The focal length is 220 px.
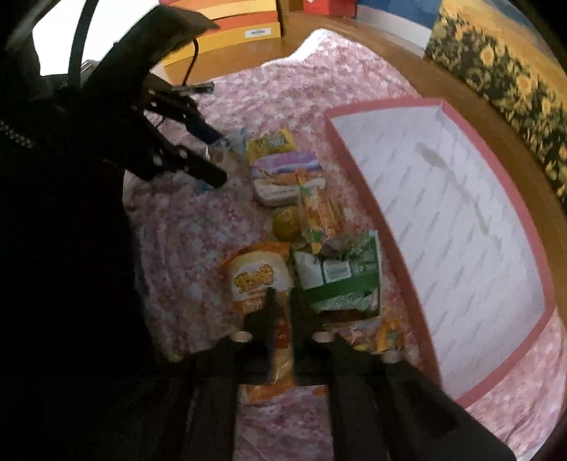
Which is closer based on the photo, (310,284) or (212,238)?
(310,284)

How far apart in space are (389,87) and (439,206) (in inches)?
8.12

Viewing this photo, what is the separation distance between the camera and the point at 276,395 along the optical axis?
0.379ft

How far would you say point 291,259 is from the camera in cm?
14.7

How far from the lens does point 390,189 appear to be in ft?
0.568

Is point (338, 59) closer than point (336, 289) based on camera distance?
No

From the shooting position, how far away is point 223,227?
0.170 meters

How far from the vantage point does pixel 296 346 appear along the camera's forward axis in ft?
0.274

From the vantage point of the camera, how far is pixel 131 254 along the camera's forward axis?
0.168m

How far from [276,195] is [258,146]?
64 millimetres

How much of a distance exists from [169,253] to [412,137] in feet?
0.888

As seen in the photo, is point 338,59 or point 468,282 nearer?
point 468,282

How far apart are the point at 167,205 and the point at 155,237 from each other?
0.033 meters

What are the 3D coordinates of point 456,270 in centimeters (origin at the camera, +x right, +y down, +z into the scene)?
(14.2, 2.7, 13.7)

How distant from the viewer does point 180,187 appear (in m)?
0.190

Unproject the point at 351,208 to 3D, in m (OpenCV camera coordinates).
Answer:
(0.054, -0.024, 0.170)

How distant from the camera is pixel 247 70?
0.284 meters

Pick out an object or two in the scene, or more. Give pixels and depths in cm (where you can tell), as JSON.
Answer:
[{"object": "wooden tabletop", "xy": [355, 35]}, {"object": "pink-rimmed tray", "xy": [442, 220], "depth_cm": 15.6}, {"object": "orange snack bag", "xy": [255, 277], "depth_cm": 14.3}]
